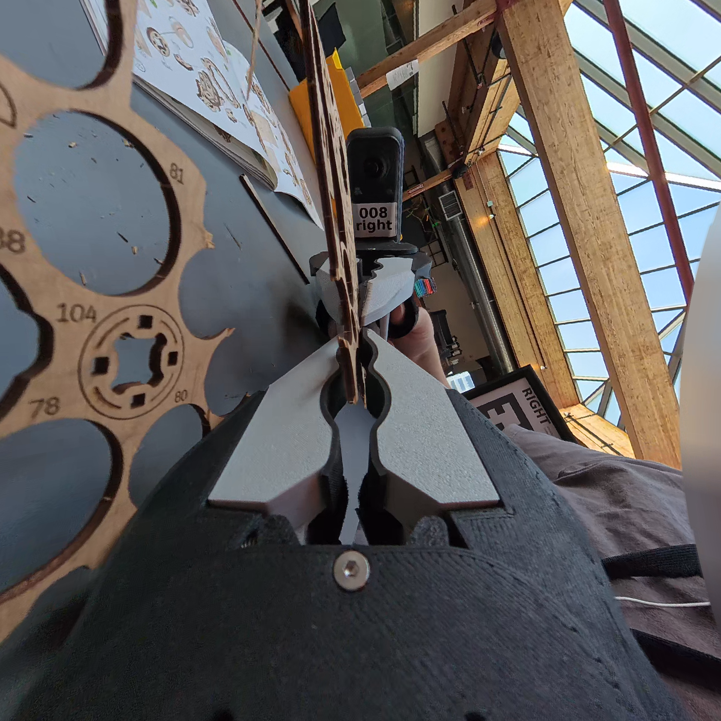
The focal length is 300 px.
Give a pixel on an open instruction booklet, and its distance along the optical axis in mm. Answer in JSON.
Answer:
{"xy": [218, 97], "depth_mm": 199}

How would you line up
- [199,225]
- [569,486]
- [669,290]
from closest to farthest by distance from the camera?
1. [199,225]
2. [569,486]
3. [669,290]

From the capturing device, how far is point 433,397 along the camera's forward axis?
93mm

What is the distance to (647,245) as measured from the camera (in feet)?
15.794

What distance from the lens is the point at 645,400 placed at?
375.0 centimetres

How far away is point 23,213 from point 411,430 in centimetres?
12.0

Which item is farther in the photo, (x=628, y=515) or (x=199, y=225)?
(x=628, y=515)

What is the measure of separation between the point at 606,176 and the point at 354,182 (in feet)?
15.966

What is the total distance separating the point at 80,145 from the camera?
106 mm

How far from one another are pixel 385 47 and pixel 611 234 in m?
4.663

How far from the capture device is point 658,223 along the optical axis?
4.633m

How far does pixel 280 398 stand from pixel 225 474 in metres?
0.028

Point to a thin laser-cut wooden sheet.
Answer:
(331, 163)

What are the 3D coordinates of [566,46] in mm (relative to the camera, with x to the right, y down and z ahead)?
(2362, -3609, 3475)

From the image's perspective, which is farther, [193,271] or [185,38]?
[185,38]

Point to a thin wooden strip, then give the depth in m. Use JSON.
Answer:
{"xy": [273, 226], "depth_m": 0.245}

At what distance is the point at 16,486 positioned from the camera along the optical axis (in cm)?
6.3

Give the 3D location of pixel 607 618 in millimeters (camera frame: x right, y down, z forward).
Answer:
(39, 41, 48)

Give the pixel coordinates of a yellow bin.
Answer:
[302,113]

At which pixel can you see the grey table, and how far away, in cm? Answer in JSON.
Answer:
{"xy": [242, 296], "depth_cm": 16.9}

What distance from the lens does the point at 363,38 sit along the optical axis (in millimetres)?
4749

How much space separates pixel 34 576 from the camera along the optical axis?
0.058m
